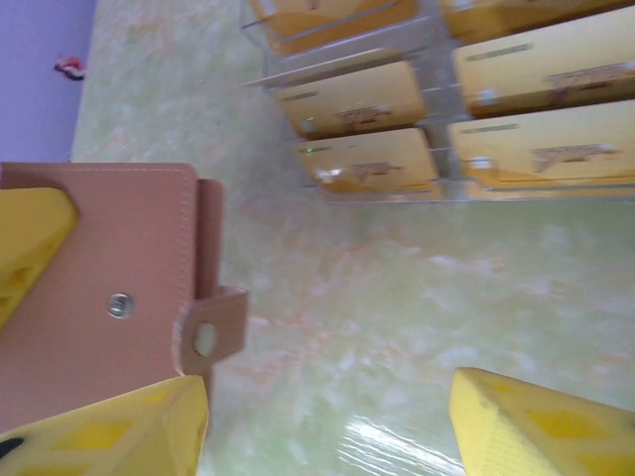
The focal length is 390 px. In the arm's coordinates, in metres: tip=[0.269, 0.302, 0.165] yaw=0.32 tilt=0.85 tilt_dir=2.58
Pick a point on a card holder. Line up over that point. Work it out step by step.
Card holder: pixel (100, 288)
Where the gripper would land: (486, 341)
Gap right in the picture: about -0.092 m
Gap up in the picture: about 0.028 m
Picture right, in the arm's axes = (cos(yaw), sin(yaw)) = (cos(0.32), sin(0.32)) = (0.949, 0.315)
Picture up, in the arm's axes = (-sin(yaw), cos(yaw)) = (-0.315, 0.949)
Move = gap right * picture right + gap up * picture up = -0.092 * (0.949, 0.315) + 0.028 * (-0.315, 0.949) = (-0.096, -0.002) m
Target = tip + move = (0.269, 0.302) + (-0.096, -0.002) = (0.173, 0.300) m
Length of the move = sqrt((-0.096)^2 + (-0.002)^2) = 0.096 m
Lined up before moving (within 0.02 m)? 0.096 >= 0.02, so no
